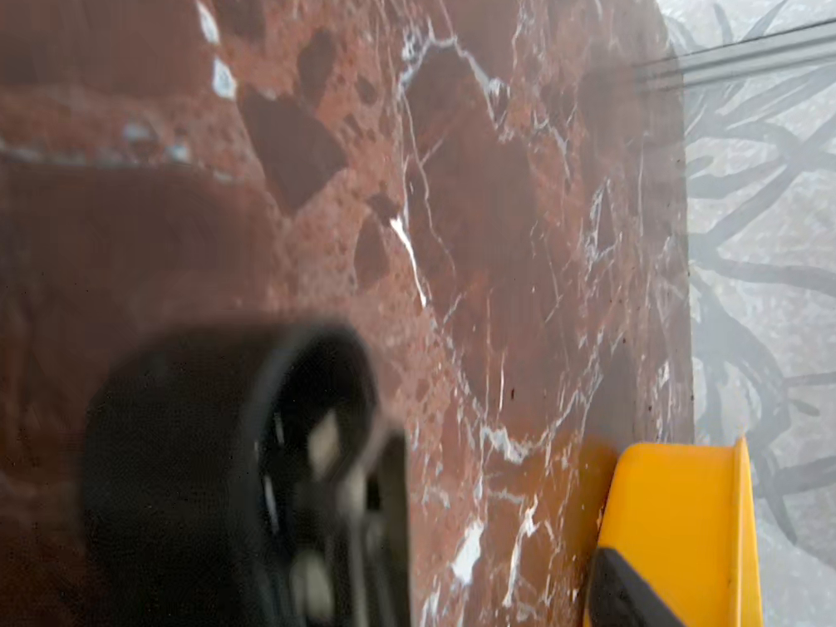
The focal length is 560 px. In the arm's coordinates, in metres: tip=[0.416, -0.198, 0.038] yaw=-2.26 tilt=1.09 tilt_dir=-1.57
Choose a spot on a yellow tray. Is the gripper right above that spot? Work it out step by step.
Yellow tray: at (678, 514)
Where the gripper would land: (270, 549)
Gap right in the picture ~ 0.231 m
Gap up in the picture ~ -0.041 m (as if seen from straight overhead; perspective puts the point's pixel above the landing spot)
Picture right, in the arm's axes = (cos(yaw), sin(yaw)) = (cos(-2.26), sin(-2.26)) = (-0.636, -0.772)
Picture up, in the arm's axes = (-sin(yaw), cos(yaw)) = (0.772, -0.636)
Move = gap right * picture right + gap up * picture up = 0.231 * (-0.636, -0.772) + (-0.041) * (0.772, -0.636) = (-0.179, -0.152) m
Goal = tip + move = (0.416, -0.198) + (-0.179, -0.152) = (0.237, -0.350) m
Distance to move = sqrt((-0.179)**2 + (-0.152)**2) = 0.235 m
Lined up (within 0.02 m)? 0.235 >= 0.02, so no
